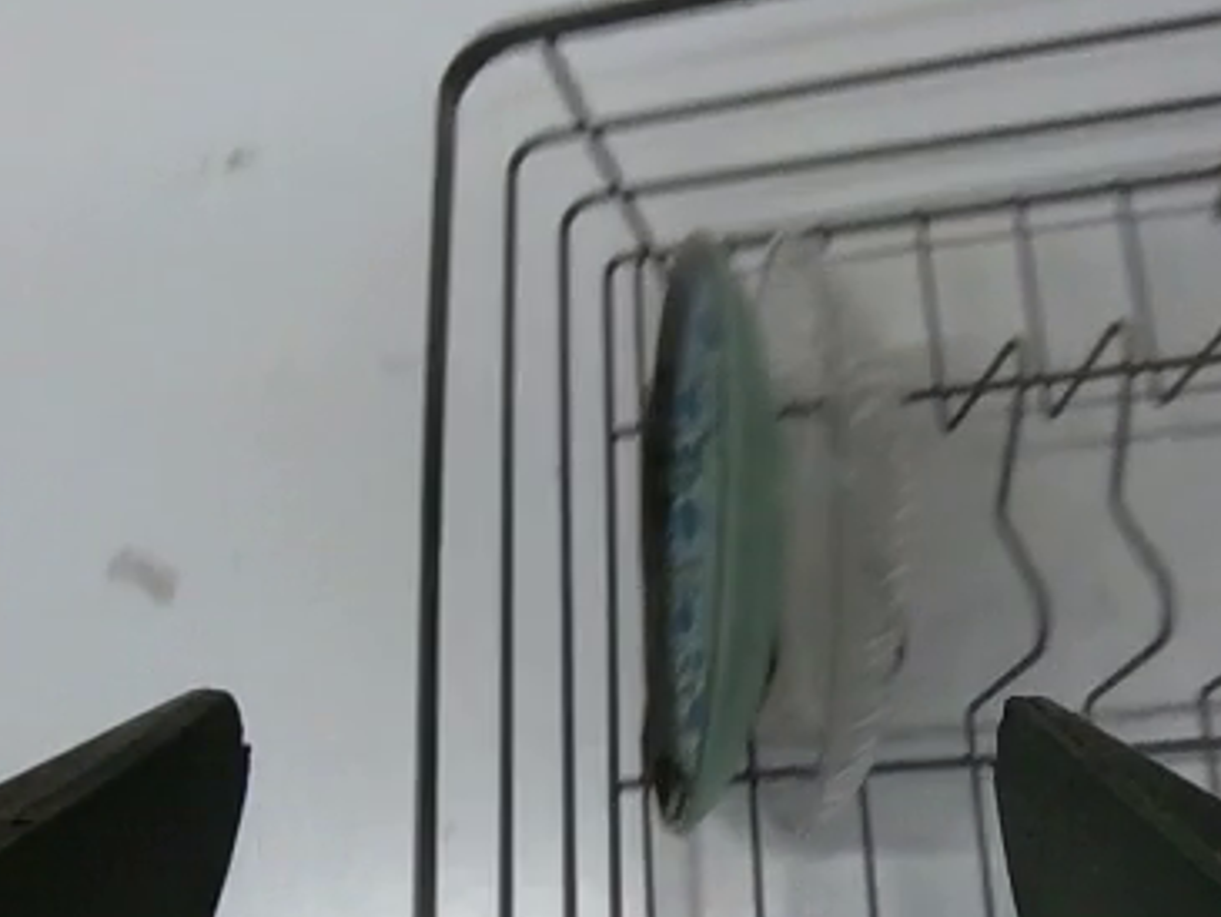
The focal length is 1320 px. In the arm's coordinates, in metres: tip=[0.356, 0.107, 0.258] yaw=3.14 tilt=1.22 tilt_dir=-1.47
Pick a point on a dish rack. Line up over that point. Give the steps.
Dish rack: at (1165, 172)
Going straight down, the gripper lands at: (874, 895)
Error right in the image ≈ 0.104 m
Error up in the image ≈ 0.220 m
Image right, in the arm's axes = (cos(yaw), sin(yaw)) = (cos(3.14), sin(3.14)) = (-1.000, 0.002)
Image up, in the arm's axes = (-sin(yaw), cos(yaw)) = (-0.002, -1.000)
Move = error right × image right + error up × image up = 0.104 × (-1.000, 0.002) + 0.220 × (-0.002, -1.000) = (-0.104, -0.220) m
New position = tip + move = (0.356, 0.107) + (-0.104, -0.220) = (0.252, -0.113) m
Distance to move = √((-0.104)² + (-0.220)²) = 0.243 m
Already lined up (within 0.02 m)? 0.243 ≥ 0.02, so no
